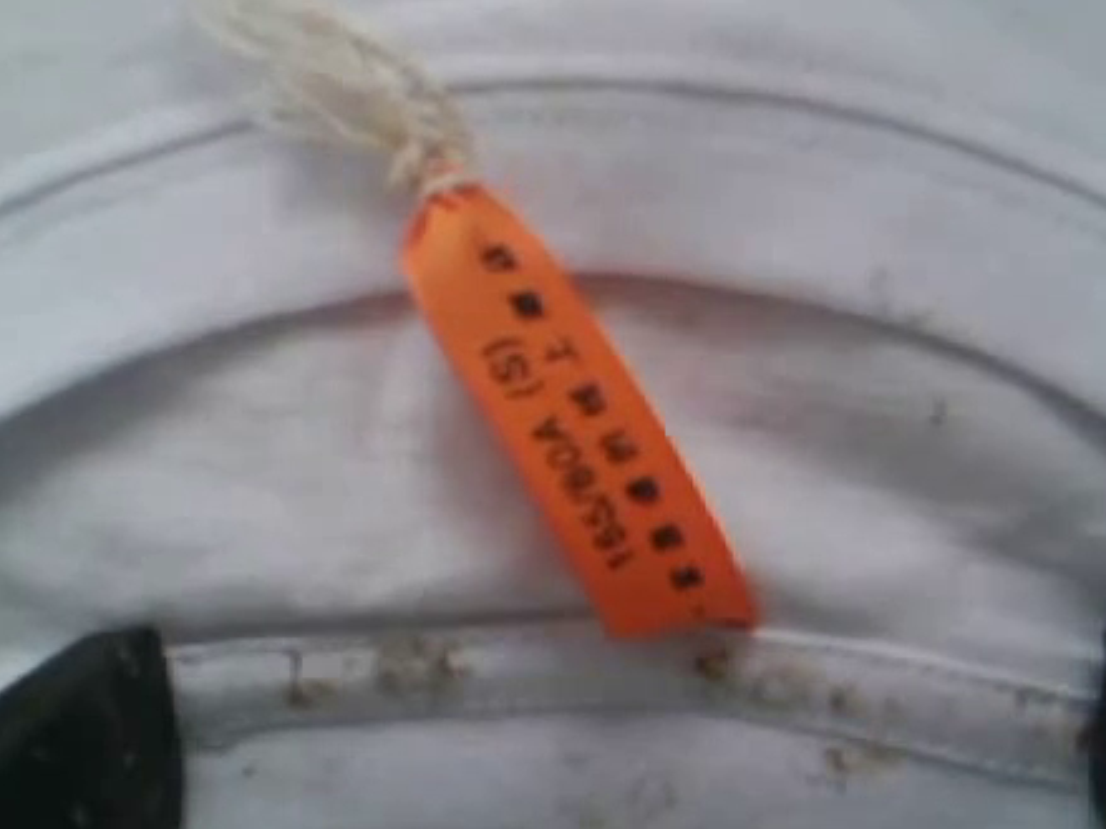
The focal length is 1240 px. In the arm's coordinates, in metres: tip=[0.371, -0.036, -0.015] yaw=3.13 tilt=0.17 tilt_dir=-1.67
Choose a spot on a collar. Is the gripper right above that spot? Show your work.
Collar: pixel (651, 699)
Spot straight below the gripper: (637, 710)
Error right in the image ≈ 0.001 m
Error up in the image ≈ 0.002 m
Image right, in the arm's axes = (cos(yaw), sin(yaw)) = (cos(3.13), sin(3.13)) = (-1.000, 0.012)
Image up, in the arm's axes = (-sin(yaw), cos(yaw)) = (-0.012, -1.000)
Move = error right × image right + error up × image up = 0.001 × (-1.000, 0.012) + 0.002 × (-0.012, -1.000) = (-0.001, -0.002) m
New position = tip + move = (0.371, -0.036) + (-0.001, -0.002) = (0.370, -0.038) m
Length of the move = √((-0.001)² + (-0.002)²) = 0.002 m
Lined up (within 0.02 m)? 0.002 < 0.02, so yes
